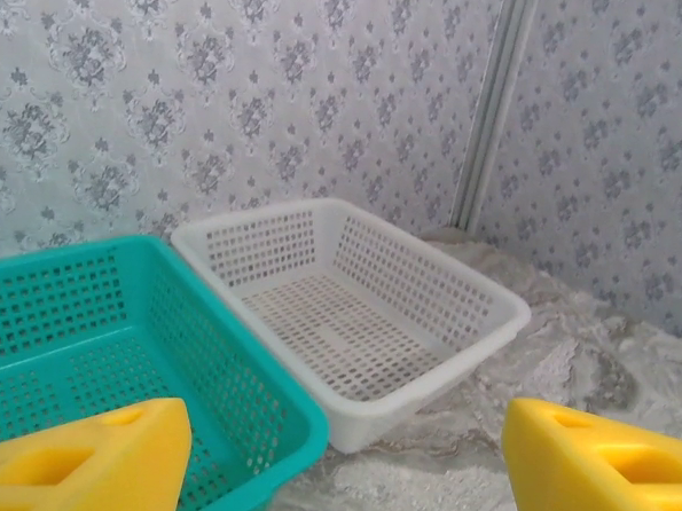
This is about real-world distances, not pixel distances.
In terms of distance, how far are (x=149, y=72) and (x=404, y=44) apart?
36.8cm

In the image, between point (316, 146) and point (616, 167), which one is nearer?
point (316, 146)

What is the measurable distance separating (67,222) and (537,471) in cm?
50.2

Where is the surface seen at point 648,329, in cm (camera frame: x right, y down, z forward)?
(44.3, 10.7, 64.4)

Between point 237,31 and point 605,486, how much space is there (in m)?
0.532

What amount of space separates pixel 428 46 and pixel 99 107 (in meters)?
0.476

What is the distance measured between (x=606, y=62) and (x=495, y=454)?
23.89 inches

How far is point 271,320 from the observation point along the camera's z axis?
21.90 inches

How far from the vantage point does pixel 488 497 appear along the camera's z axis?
15.17 inches

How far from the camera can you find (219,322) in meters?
0.395

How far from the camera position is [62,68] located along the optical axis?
0.402 metres

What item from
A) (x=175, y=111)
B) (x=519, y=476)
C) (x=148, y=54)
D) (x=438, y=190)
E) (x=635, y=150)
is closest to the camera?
(x=519, y=476)

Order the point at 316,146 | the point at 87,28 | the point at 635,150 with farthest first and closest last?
the point at 635,150, the point at 316,146, the point at 87,28

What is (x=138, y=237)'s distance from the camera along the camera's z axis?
19.62 inches

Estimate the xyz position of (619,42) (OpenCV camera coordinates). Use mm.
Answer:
(415, -316, 663)

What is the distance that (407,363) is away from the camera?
516 mm

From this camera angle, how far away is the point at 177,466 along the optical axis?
0.291ft

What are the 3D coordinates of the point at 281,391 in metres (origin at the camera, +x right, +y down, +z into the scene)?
(-0.044, 0.100, 0.332)

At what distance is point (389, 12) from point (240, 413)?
1.768ft

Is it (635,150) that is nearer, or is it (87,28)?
(87,28)

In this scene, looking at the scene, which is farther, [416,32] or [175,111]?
[416,32]

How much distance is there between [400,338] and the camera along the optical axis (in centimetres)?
55.3

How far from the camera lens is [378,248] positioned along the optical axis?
609 mm
